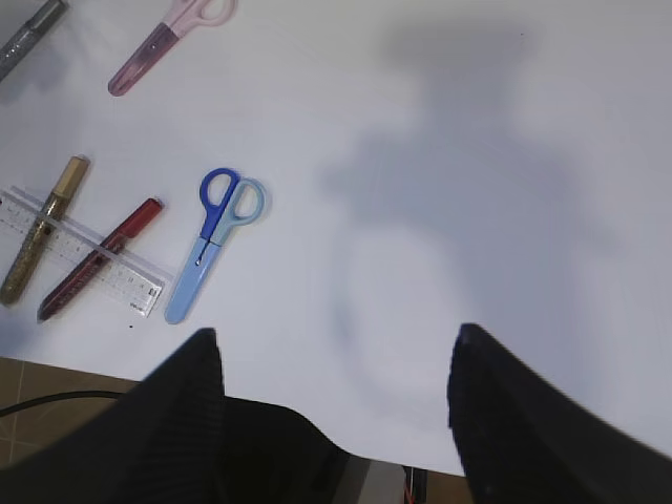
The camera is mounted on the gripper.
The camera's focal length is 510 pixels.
Of the two sideways gaps around the blue scissors, is the gap to the left border the smaller one? Return JSON. Answer: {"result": "yes"}
If I slice the image with a vertical cut through the gripper, which piece, left or right, would contain the blue scissors? Return JSON. Answer: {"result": "left"}
